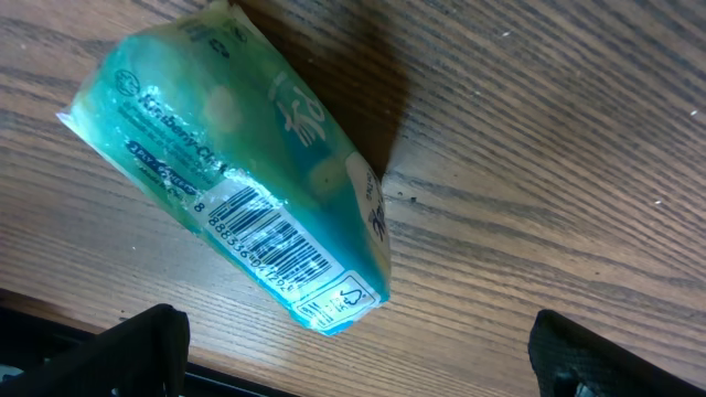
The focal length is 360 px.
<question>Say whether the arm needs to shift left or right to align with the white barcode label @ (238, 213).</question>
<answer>left</answer>
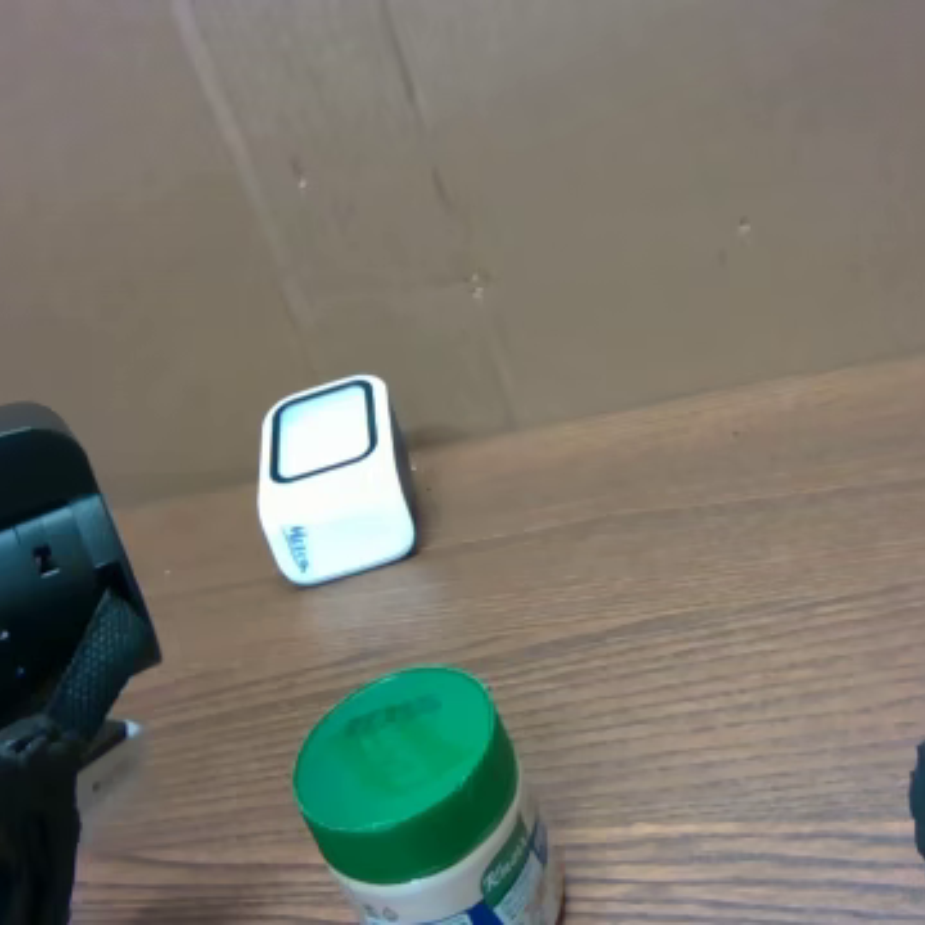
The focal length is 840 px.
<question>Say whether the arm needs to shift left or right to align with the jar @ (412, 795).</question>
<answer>left</answer>
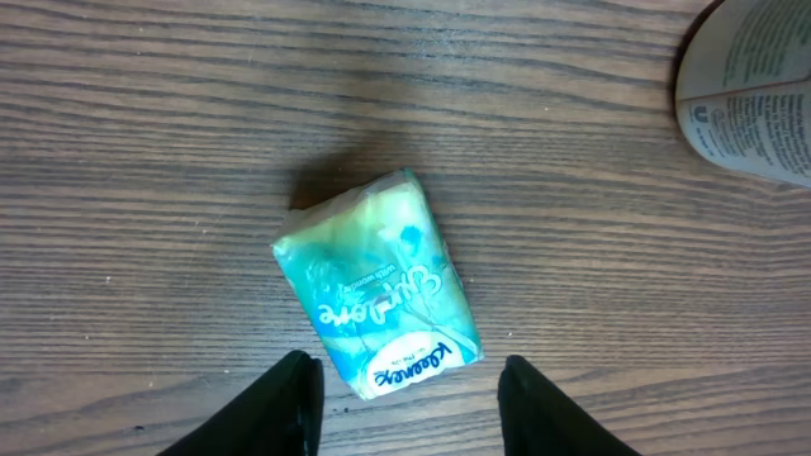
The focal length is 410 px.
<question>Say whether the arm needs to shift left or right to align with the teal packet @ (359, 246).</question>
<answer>left</answer>
